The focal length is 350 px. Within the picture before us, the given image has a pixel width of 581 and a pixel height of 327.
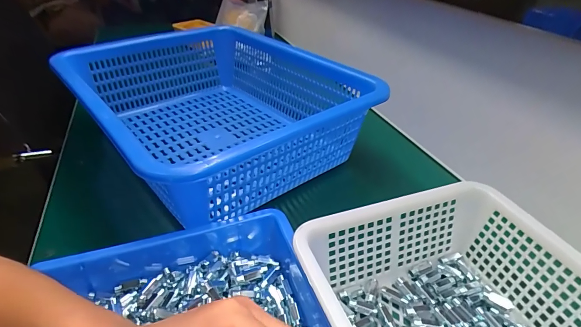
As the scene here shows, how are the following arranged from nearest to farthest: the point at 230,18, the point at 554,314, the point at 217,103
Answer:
the point at 554,314
the point at 217,103
the point at 230,18

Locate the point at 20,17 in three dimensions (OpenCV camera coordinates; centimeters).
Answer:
(-82.3, -44.5, 106.5)

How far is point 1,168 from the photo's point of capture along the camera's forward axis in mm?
1655

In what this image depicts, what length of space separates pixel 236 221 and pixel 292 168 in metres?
0.12

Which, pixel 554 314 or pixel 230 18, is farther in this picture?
pixel 230 18

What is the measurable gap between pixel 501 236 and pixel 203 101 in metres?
0.55

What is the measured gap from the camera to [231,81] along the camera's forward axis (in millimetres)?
749

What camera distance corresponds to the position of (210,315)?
6.97 inches

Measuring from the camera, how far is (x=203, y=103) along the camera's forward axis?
0.69m

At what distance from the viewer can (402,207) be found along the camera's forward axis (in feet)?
1.17

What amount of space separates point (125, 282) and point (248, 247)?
12.7cm

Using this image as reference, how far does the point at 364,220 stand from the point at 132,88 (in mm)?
531

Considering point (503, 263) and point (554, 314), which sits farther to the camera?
point (503, 263)

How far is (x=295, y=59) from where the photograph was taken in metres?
0.59

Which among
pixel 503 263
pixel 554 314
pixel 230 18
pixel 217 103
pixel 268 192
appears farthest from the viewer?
pixel 230 18

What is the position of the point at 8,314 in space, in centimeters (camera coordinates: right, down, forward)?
(-16.7, 8.9, 20.7)

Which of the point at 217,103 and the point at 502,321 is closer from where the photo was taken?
the point at 502,321

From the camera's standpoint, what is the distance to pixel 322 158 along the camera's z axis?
0.49 meters

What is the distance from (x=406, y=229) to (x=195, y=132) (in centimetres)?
39.8

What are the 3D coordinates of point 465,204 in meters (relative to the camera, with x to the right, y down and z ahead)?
(0.189, 0.044, 0.377)

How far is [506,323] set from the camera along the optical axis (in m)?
0.33

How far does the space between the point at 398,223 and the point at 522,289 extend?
0.427 feet

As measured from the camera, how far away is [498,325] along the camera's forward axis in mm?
331
